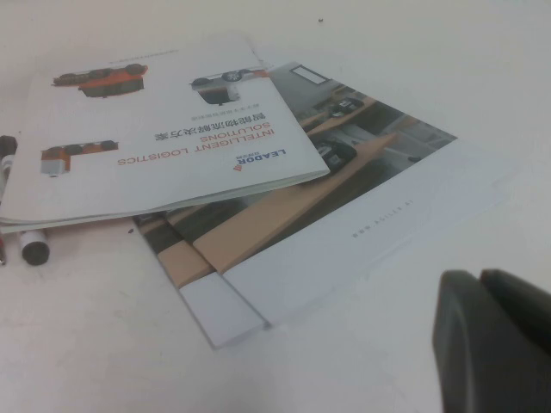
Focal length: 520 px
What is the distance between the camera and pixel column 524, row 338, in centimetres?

Roughly 8.5 centimeters.

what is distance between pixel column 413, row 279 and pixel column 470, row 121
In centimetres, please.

The distance is about 17.8 centimeters.

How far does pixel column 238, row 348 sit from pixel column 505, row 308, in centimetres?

Roughly 18.8 centimeters in a straight line.

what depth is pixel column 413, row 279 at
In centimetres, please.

Estimated at 29.2 centimeters.

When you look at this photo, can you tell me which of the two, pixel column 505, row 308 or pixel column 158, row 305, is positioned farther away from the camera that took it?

Probably pixel column 158, row 305.

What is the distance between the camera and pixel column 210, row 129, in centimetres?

Maybe 42.3 centimeters.

